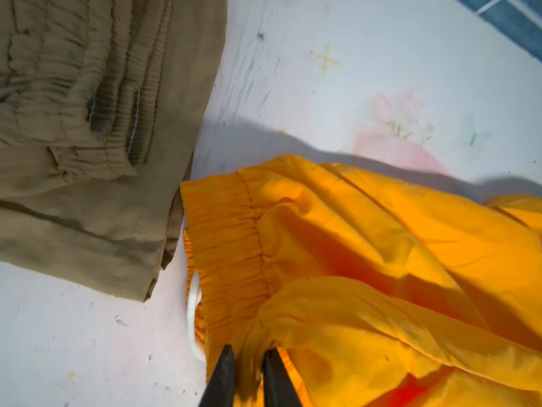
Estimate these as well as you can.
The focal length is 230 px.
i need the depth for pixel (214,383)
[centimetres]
7 centimetres

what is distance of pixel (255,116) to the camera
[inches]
8 inches

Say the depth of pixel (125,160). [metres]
0.12 metres

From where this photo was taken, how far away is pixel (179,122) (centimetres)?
16 centimetres

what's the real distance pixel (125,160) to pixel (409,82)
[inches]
11 inches

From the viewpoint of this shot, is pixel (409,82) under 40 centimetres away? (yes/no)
yes

